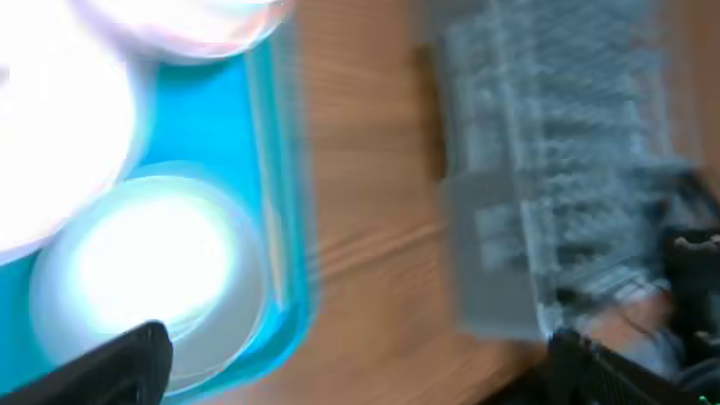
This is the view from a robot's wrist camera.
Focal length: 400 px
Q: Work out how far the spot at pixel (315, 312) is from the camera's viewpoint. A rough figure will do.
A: 13 in.
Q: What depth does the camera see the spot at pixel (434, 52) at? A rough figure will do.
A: Roughly 17 in from the viewpoint.
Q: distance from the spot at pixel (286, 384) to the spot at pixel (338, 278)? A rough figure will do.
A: Best guess: 4 in.
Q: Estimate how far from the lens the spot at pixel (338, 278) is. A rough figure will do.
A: Approximately 13 in.
